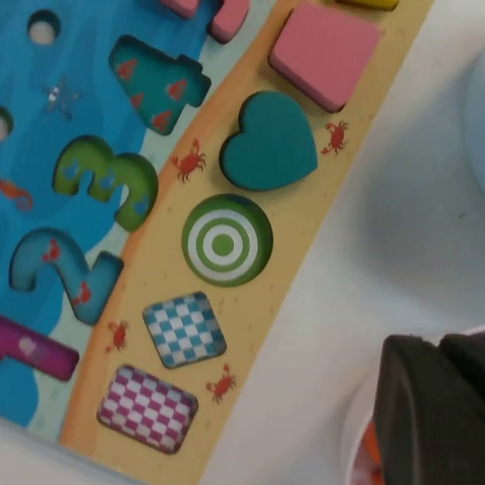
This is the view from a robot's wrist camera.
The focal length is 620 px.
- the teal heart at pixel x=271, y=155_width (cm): 3.5
